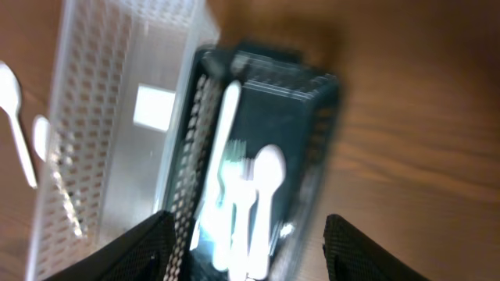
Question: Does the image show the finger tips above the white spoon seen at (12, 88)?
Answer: No.

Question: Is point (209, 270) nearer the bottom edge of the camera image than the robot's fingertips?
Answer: Yes.

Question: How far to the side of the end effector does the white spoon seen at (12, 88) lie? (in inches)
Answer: 12.5 in left.

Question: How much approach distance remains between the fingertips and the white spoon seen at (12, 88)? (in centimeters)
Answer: 26.1 cm.

